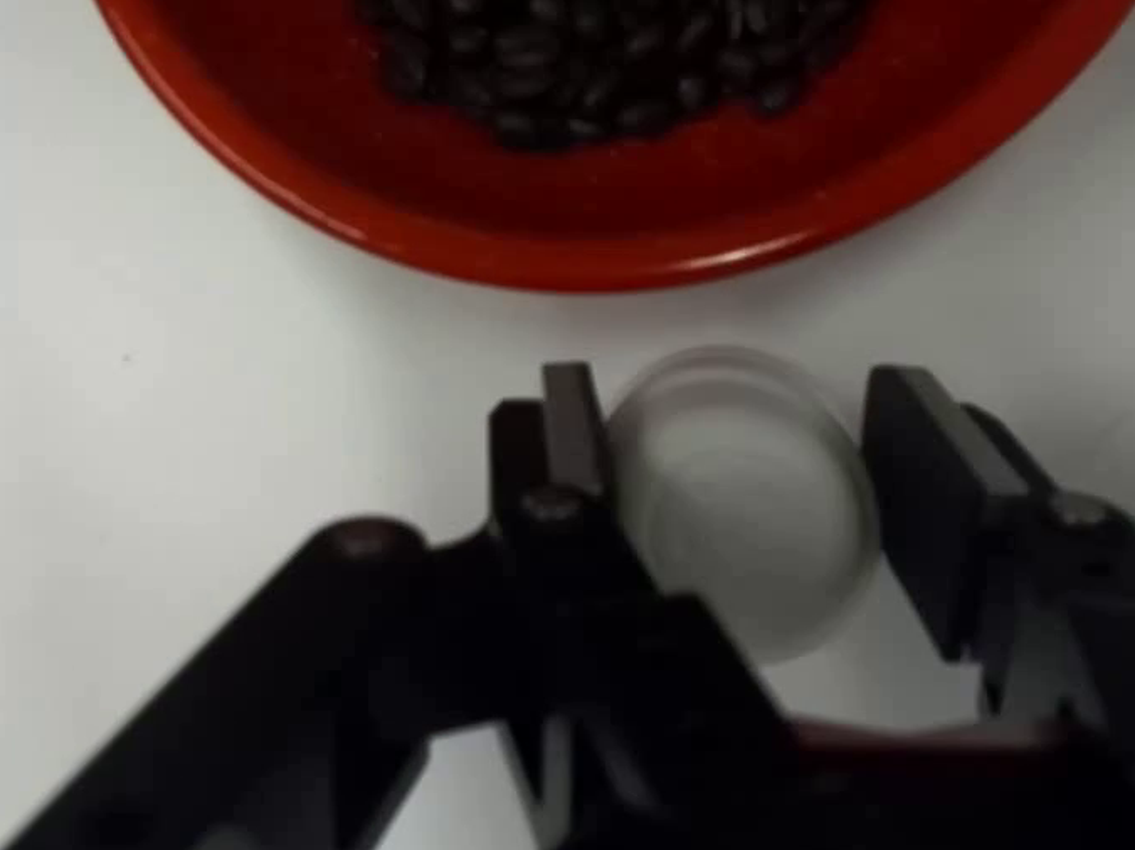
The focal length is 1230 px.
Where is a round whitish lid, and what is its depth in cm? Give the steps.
Location: (739, 464)
Edge pixels: (655, 364), (833, 627)
Apparent size = √((833 − 655)² + (627 − 364)²) = 318 px
Physical size ≈ 3.9 cm
Depth = focal length × physical size / apparent size = 1230 × 3.9 / 318 = 15.1 cm
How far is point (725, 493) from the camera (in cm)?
15.0
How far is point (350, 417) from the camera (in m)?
0.22
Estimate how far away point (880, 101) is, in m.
0.19
